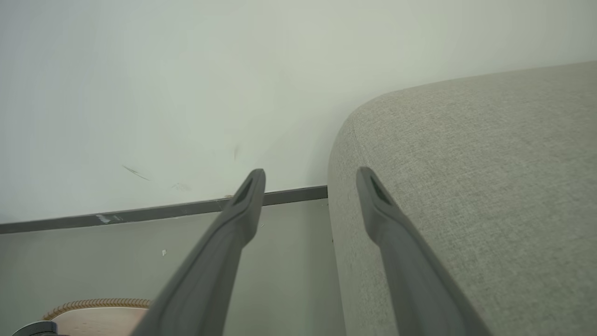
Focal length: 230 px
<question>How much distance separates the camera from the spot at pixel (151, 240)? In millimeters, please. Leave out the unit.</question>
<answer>604</answer>
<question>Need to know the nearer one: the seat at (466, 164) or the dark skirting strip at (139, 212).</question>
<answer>seat</answer>
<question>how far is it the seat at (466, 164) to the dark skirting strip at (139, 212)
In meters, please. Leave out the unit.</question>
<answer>0.755</answer>
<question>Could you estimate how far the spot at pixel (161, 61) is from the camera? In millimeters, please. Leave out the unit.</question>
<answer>376</answer>
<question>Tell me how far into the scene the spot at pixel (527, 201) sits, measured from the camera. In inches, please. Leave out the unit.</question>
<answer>5.2</answer>
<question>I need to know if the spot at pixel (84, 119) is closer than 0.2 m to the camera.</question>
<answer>no</answer>
